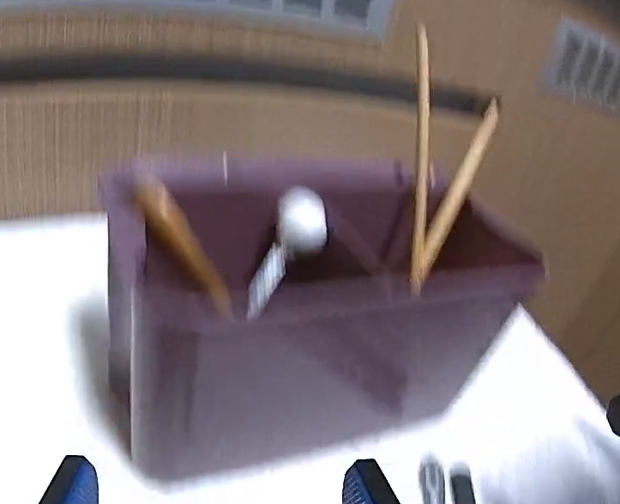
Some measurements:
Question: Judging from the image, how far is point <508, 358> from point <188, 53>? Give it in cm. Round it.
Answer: 29 cm

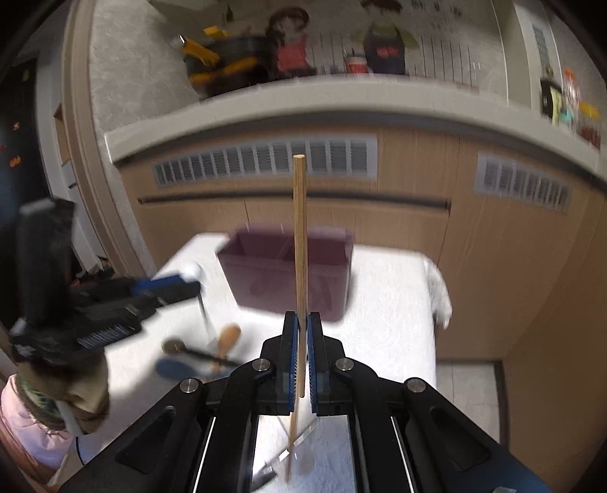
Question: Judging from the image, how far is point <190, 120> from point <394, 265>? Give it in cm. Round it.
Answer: 52 cm

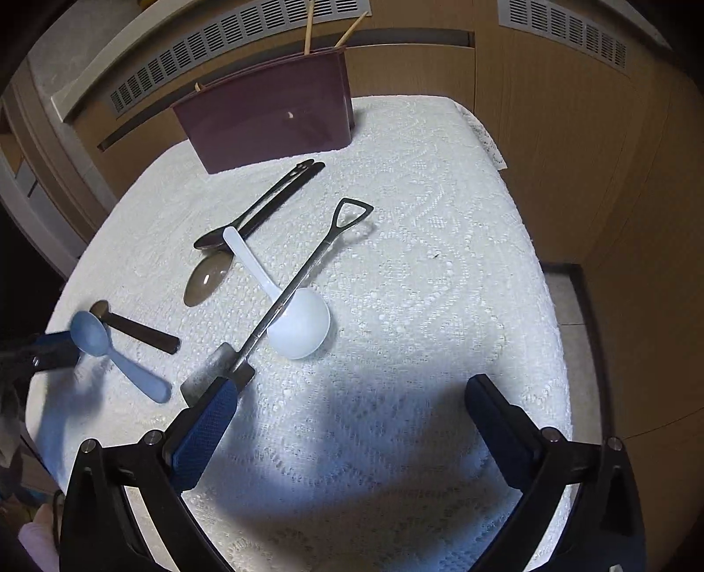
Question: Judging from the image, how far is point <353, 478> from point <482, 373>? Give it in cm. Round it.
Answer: 7 cm

